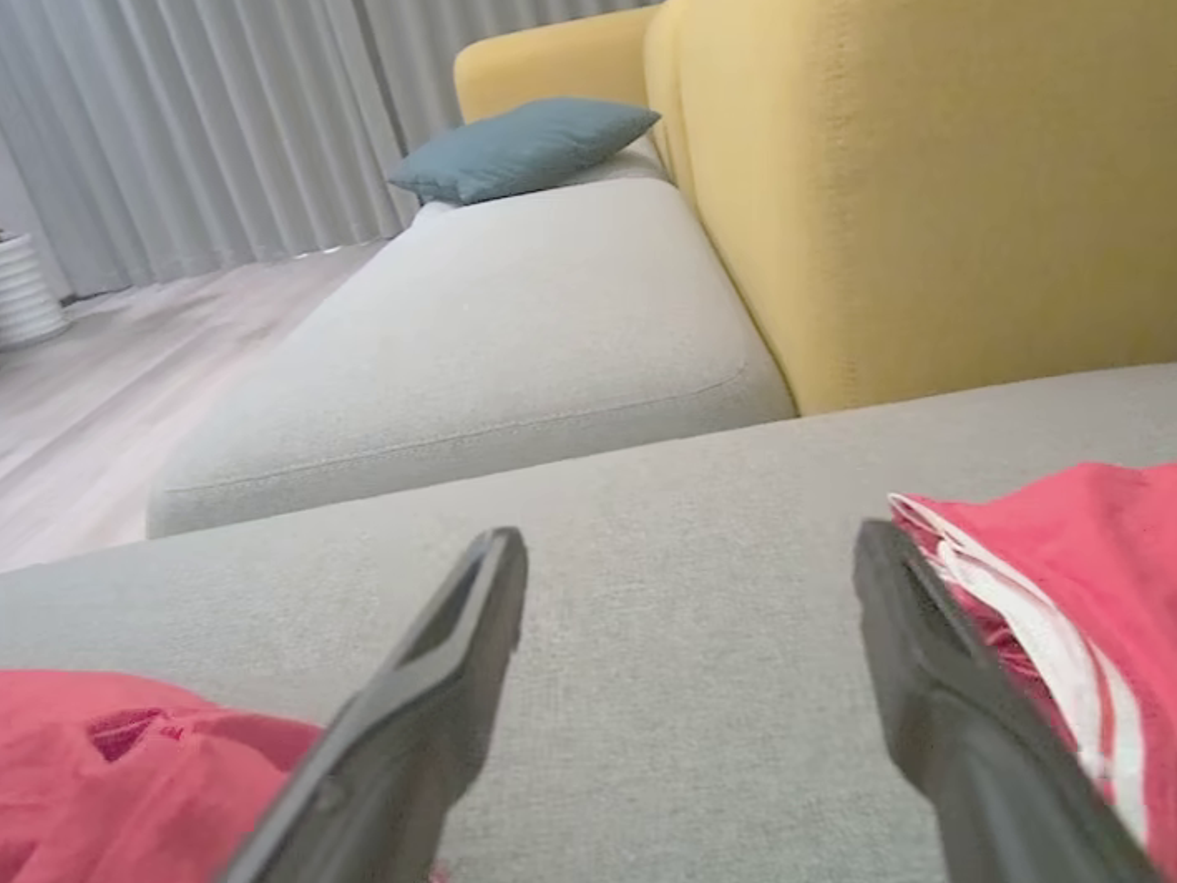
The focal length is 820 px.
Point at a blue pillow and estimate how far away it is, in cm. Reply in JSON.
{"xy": [505, 156], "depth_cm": 165.6}
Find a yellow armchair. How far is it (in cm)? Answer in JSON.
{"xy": [940, 82], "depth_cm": 51.0}
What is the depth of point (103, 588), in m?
0.446
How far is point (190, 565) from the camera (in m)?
0.454
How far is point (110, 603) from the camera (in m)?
0.423
